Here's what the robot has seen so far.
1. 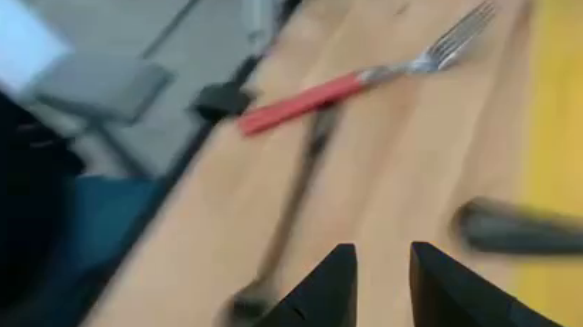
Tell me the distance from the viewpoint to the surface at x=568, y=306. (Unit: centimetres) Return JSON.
{"estimate_cm": 17.7}
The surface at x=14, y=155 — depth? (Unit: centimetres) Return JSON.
{"estimate_cm": 73.2}
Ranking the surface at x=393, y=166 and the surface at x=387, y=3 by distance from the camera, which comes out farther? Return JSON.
{"estimate": "surface at x=387, y=3"}
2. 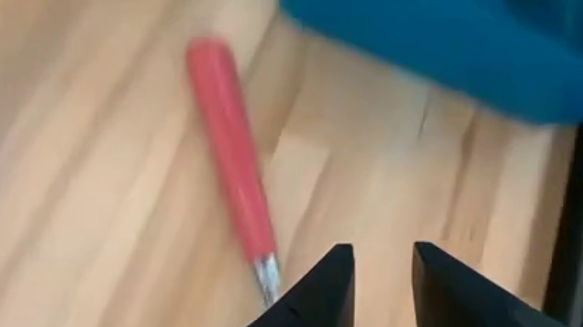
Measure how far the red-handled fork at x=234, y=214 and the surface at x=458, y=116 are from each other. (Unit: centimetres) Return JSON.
{"estimate_cm": 12.6}
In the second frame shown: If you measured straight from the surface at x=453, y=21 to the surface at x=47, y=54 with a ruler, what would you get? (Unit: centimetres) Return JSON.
{"estimate_cm": 15.9}
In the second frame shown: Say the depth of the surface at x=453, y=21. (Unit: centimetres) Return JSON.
{"estimate_cm": 17.8}
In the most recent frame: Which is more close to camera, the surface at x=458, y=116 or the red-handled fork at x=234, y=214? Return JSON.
{"estimate": "red-handled fork at x=234, y=214"}
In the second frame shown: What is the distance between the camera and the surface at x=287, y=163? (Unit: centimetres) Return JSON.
{"estimate_cm": 20.4}
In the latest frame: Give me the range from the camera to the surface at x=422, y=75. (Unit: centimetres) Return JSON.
{"estimate_cm": 22.6}
